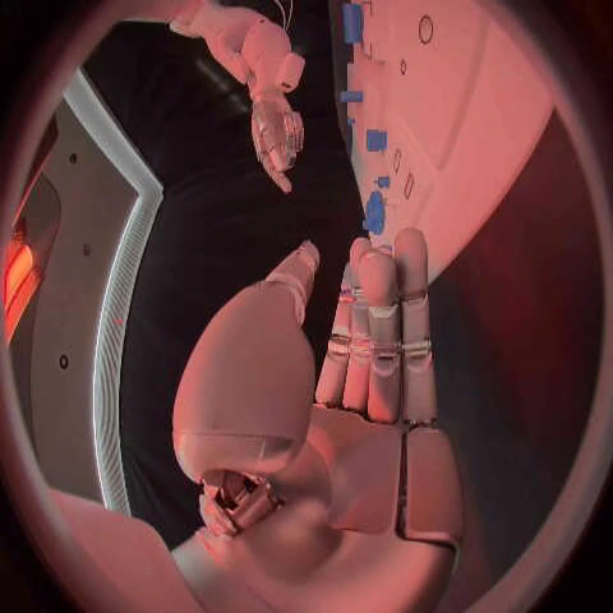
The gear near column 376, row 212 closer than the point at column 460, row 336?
no
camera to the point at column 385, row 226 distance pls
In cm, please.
About 24.7 centimetres from the camera.
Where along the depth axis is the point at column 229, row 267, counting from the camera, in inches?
Close to 34.8 inches.
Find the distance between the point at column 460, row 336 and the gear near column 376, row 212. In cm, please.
20.5 centimetres or so.
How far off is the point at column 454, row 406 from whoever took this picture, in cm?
The camera is 12.0 centimetres from the point at column 454, row 406.
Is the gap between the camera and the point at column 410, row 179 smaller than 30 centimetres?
yes
